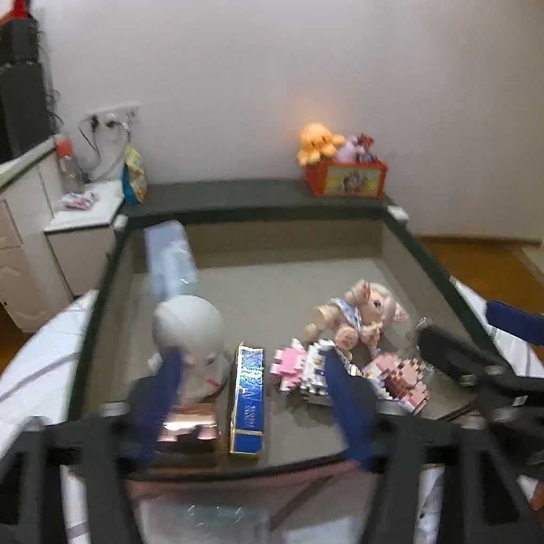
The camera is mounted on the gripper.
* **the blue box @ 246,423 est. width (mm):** 18
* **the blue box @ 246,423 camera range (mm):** 150
